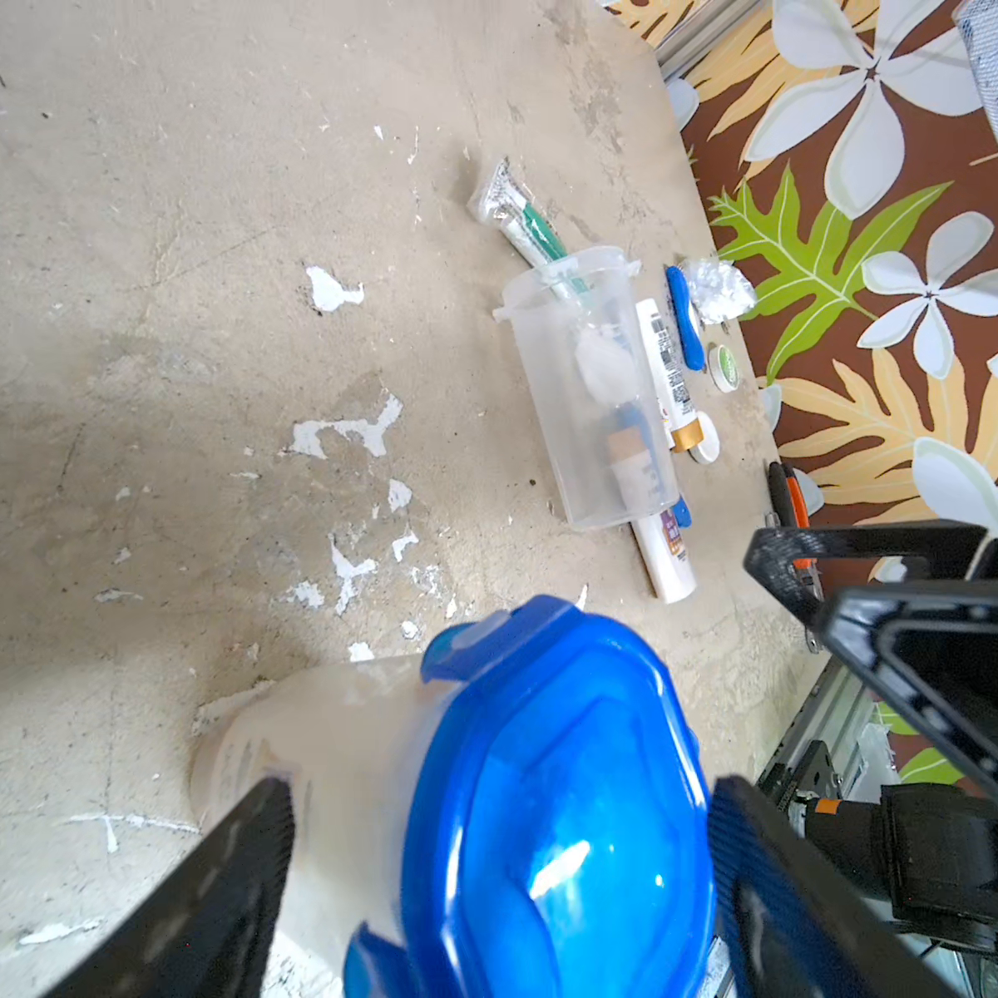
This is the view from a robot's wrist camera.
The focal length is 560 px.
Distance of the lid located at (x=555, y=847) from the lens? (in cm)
9.9 cm.
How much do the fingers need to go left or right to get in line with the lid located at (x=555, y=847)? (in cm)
Right: 0.8 cm.
